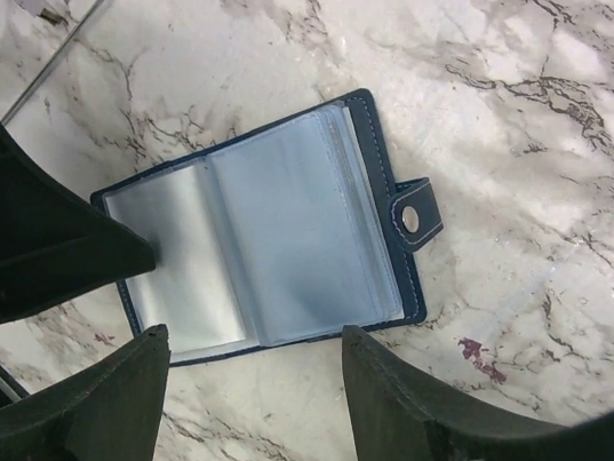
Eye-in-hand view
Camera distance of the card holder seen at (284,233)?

21.6cm

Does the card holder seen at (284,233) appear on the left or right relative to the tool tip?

right

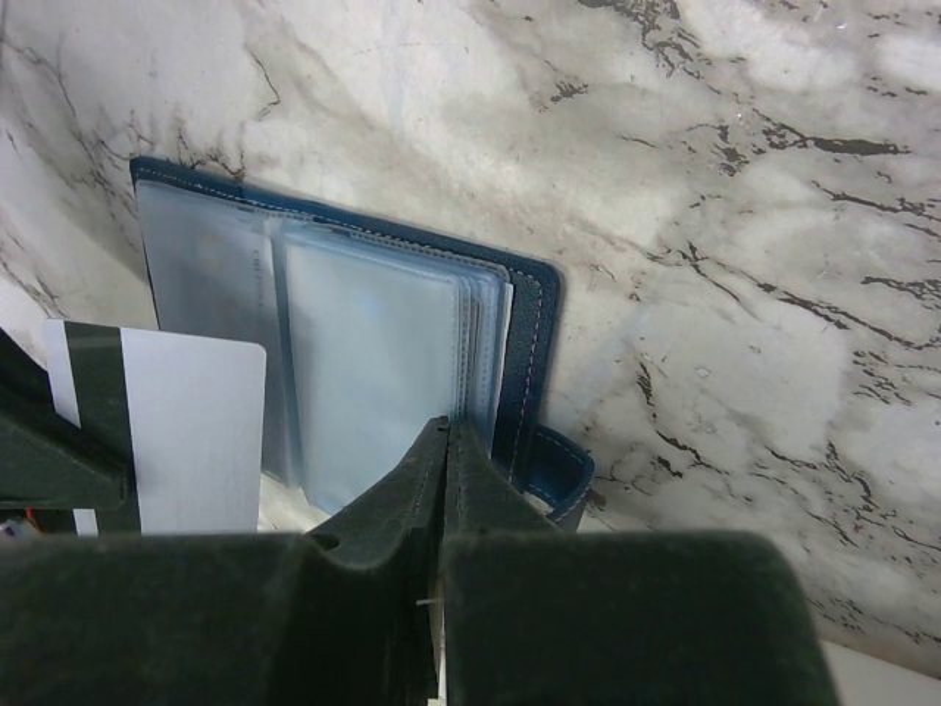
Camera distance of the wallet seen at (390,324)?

14.7cm

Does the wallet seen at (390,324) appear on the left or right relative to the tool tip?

left

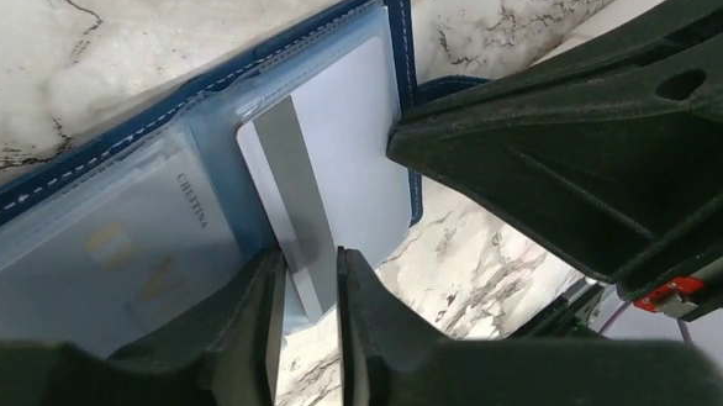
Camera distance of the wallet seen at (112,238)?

11.0cm

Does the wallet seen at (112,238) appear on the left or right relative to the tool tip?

left

